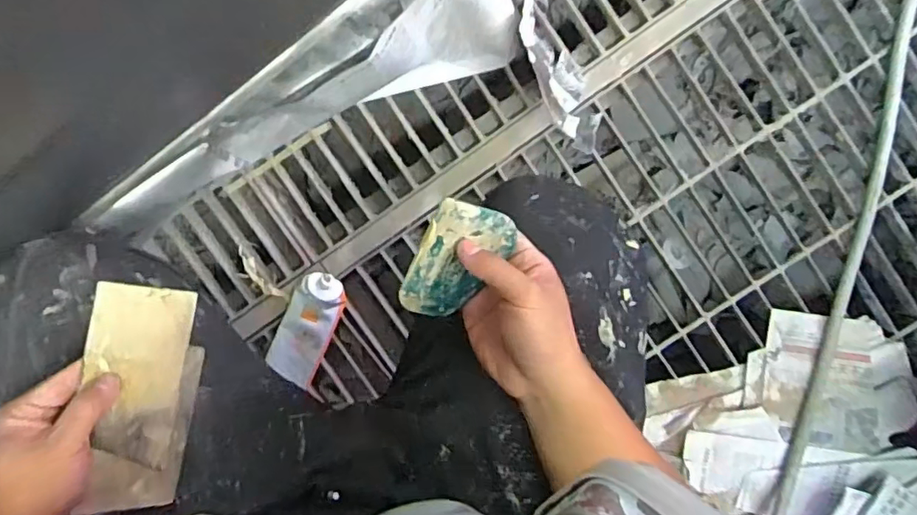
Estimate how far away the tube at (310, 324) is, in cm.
87.0
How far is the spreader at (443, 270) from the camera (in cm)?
44.4
